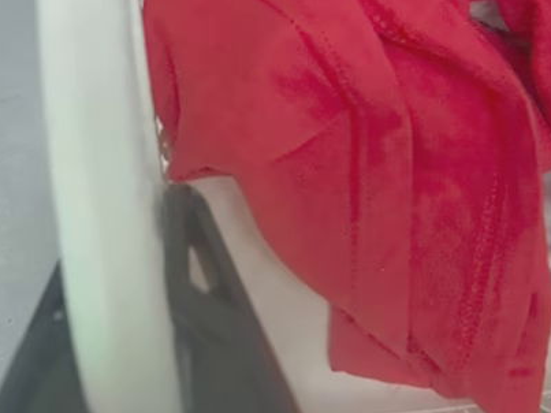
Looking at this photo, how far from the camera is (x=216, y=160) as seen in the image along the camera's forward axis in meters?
0.216

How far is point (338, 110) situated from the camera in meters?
0.215

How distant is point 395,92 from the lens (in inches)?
8.29

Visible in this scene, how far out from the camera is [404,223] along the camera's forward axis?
232mm

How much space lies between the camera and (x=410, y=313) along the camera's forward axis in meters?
0.253

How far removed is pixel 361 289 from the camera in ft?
0.810

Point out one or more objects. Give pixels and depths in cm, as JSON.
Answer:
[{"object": "red garment", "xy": [371, 104], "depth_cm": 21.1}]

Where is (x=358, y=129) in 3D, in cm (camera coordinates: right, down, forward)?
(2.6, -2.4, 21.7)

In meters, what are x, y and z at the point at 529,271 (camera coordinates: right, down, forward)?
(0.080, 0.020, 0.231)

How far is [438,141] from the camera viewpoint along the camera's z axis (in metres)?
0.226

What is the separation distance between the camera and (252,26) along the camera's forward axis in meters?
0.207
